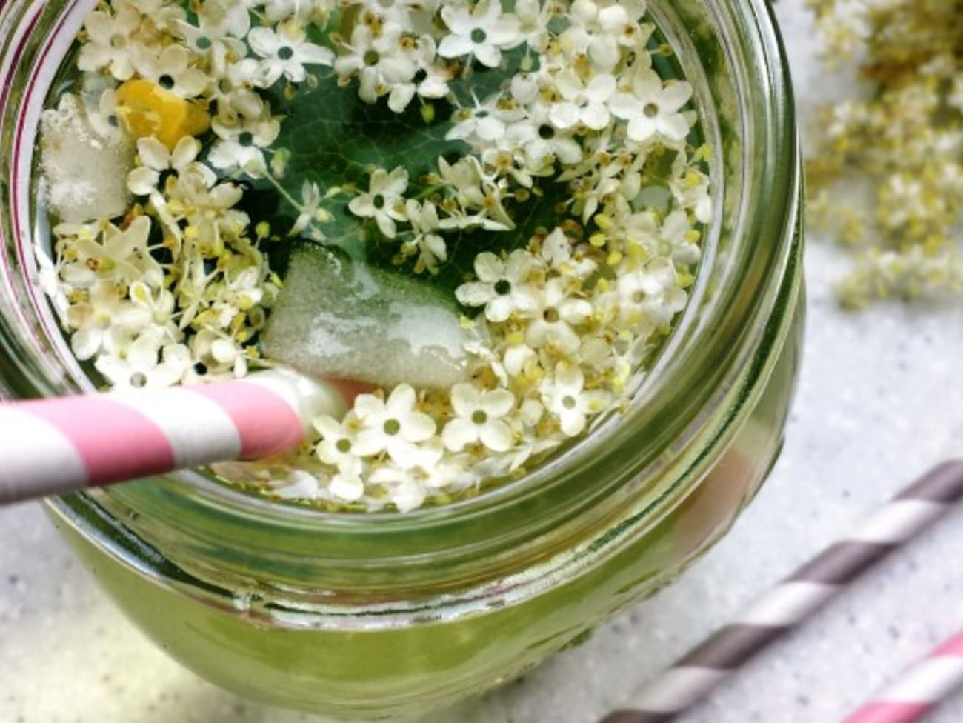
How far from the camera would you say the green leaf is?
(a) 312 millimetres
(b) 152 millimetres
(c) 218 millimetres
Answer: (c) 218 millimetres
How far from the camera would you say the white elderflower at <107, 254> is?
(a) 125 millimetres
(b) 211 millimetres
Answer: (b) 211 millimetres
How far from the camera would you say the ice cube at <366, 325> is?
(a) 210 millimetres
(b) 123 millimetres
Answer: (a) 210 millimetres
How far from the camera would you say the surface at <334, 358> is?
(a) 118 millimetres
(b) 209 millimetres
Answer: (b) 209 millimetres
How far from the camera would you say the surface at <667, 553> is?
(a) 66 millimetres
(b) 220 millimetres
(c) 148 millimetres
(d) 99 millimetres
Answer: (b) 220 millimetres
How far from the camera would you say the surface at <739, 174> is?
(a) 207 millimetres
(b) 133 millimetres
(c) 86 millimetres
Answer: (a) 207 millimetres
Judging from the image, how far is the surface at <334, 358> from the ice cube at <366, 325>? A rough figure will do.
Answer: 4 millimetres.
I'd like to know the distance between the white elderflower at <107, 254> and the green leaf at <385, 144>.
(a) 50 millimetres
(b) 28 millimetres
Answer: (b) 28 millimetres
